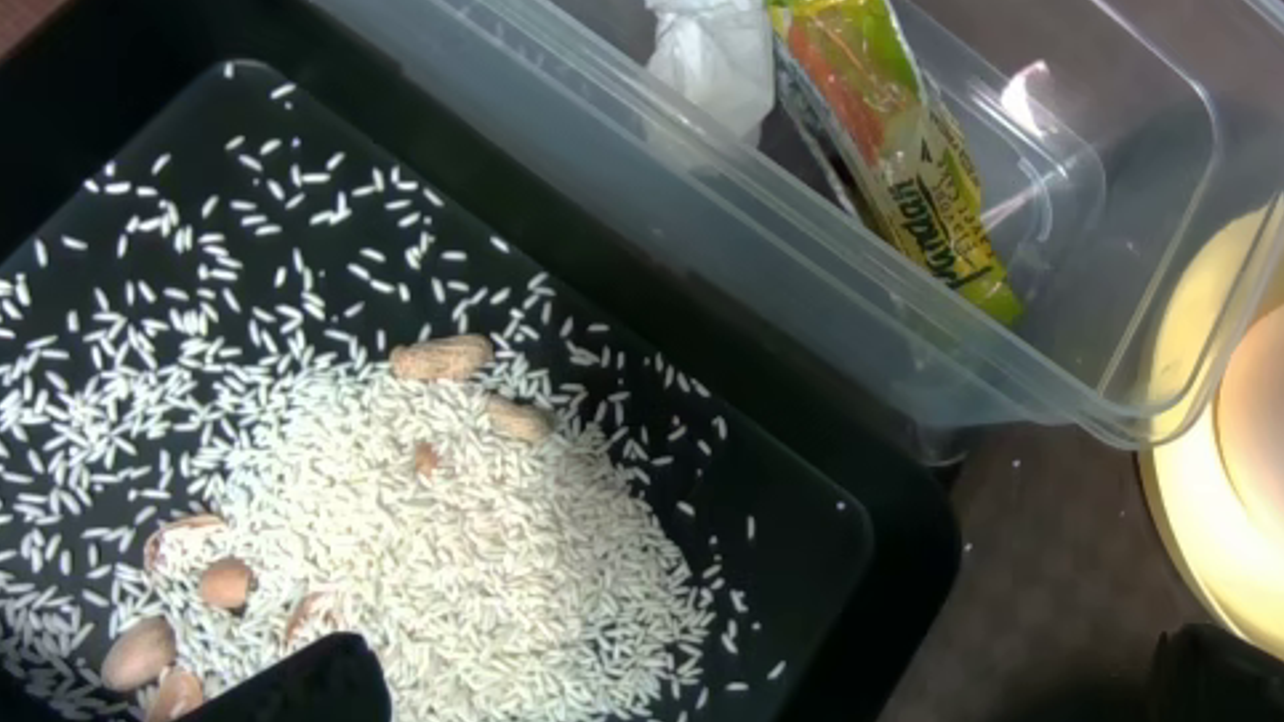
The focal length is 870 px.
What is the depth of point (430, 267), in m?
0.253
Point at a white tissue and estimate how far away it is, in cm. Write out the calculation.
Pixel: (712, 59)
Edge pixels: (659, 20), (761, 0)
Size in pixels = √((761 − 659)² + (20 − 0)²) = 104 px
Physical size ≈ 3.2 cm
Depth = focal length × physical size / size in pixels = 870 × 3.2 / 104 = 26.8 cm
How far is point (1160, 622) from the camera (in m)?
0.303
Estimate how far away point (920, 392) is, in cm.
25.7
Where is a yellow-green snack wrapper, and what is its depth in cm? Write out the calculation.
Pixel: (883, 137)
Edge pixels: (834, 180), (953, 120)
Size in pixels = √((953 − 834)² + (180 − 120)²) = 133 px
Physical size ≈ 4.4 cm
Depth = focal length × physical size / size in pixels = 870 × 4.4 / 133 = 28.8 cm
